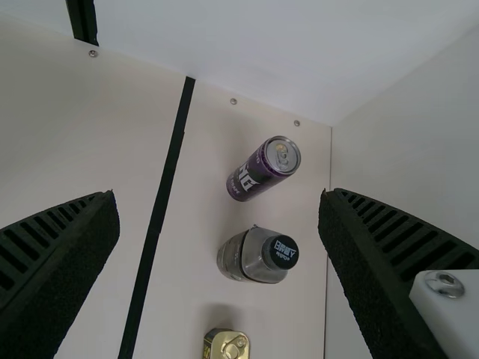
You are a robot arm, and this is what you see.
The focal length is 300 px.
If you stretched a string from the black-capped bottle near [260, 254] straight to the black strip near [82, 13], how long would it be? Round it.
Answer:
About 0.44 m, straight-line.
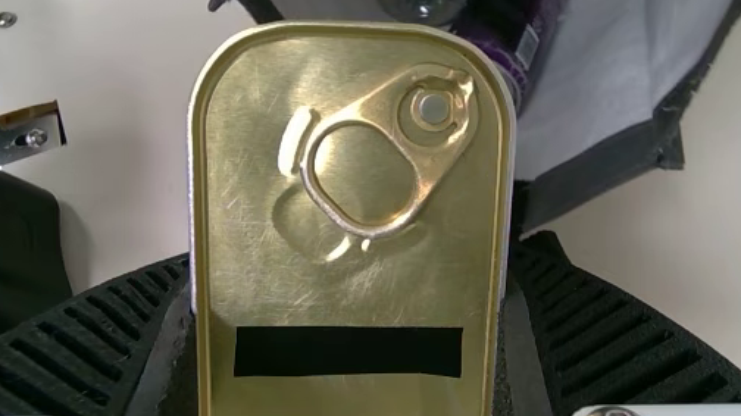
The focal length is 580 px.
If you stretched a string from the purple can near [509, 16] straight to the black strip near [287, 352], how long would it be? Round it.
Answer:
About 0.27 m, straight-line.
